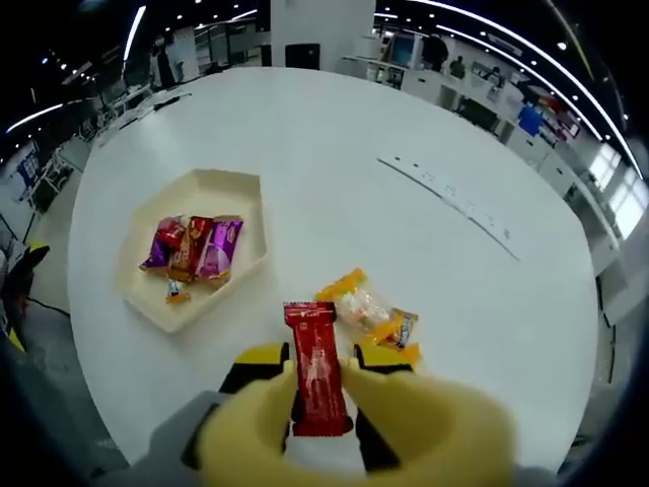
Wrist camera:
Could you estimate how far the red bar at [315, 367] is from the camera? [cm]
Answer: Roughly 10.7 centimetres.
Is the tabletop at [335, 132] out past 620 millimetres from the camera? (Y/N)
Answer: N.
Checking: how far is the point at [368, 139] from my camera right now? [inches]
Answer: 14.4 inches, roughly.
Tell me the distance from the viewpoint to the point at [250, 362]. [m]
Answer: 0.080 metres.
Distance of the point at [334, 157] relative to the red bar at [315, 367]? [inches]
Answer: Roughly 11.8 inches in a straight line.
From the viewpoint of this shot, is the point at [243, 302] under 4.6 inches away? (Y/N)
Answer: N.
